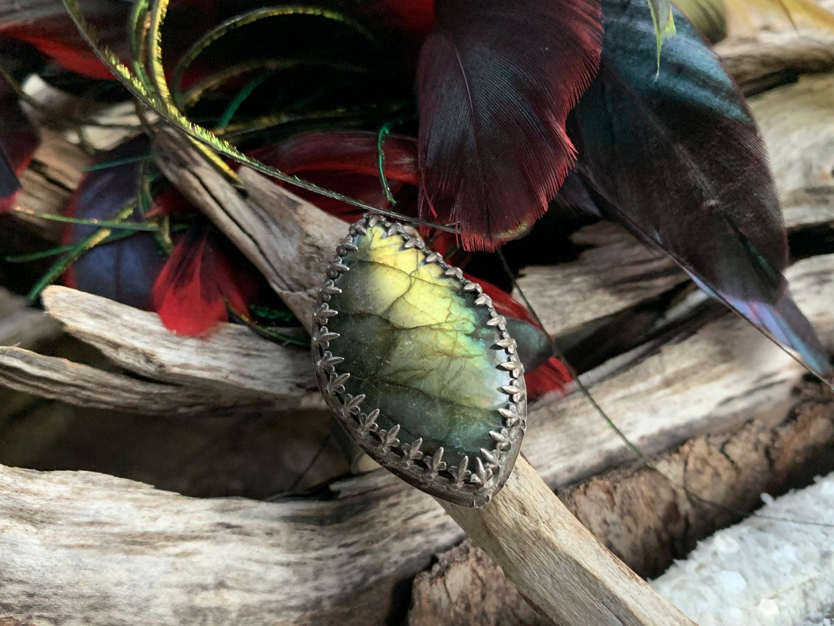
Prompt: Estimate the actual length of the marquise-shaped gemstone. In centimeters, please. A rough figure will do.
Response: 3 cm.

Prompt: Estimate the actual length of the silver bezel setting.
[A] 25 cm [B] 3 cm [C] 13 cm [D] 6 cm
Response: B

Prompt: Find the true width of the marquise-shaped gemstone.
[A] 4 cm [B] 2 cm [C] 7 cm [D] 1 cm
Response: B

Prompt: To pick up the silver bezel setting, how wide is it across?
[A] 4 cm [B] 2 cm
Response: B

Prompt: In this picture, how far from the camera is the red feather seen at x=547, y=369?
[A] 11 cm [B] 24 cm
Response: A

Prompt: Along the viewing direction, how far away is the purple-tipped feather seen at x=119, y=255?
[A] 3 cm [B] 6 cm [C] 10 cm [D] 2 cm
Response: C

